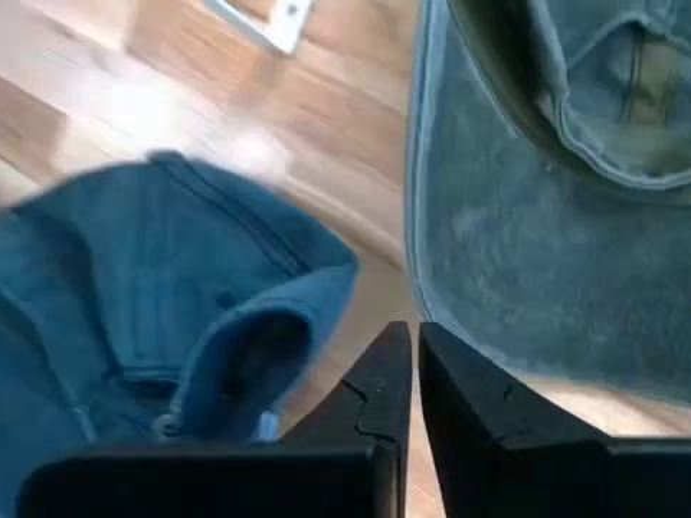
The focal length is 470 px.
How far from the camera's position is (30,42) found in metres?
0.28

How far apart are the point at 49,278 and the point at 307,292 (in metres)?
0.14

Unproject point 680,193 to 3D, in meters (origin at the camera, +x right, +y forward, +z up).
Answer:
(0.107, 0.141, 0.021)

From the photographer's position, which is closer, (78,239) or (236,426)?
(236,426)

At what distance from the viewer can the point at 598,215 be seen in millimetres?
152

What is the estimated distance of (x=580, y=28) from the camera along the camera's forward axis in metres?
0.15

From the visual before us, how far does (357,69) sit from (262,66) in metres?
0.05

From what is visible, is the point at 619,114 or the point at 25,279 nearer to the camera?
the point at 619,114

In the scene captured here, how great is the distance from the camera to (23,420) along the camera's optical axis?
0.25m

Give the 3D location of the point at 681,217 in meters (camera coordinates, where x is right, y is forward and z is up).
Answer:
(0.109, 0.143, 0.013)

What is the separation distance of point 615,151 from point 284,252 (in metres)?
0.13

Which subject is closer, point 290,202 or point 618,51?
point 618,51

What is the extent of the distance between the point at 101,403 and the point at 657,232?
262 millimetres

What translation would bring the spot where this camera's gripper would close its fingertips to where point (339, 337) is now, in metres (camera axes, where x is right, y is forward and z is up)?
(-0.020, 0.110, -0.018)

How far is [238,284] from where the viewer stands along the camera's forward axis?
21.4 centimetres

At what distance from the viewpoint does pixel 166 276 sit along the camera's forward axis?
0.22 meters

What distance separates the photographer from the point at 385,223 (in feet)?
0.69

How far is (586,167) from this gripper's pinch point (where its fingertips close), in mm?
86

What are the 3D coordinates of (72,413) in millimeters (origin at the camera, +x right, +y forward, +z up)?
(-141, 250, -80)

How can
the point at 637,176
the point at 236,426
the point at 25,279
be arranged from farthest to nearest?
the point at 25,279
the point at 236,426
the point at 637,176

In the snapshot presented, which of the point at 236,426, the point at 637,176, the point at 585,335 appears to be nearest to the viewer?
the point at 637,176

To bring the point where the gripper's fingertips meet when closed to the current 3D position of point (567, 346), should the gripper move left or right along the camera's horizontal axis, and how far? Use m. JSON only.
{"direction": "right", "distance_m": 0.064}

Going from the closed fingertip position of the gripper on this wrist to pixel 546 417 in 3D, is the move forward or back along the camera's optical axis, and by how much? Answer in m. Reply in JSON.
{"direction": "back", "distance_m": 0.048}

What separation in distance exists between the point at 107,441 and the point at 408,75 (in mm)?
234

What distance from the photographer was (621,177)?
0.14m

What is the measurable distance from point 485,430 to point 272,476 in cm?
3.4

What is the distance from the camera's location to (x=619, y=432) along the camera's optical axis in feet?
0.59
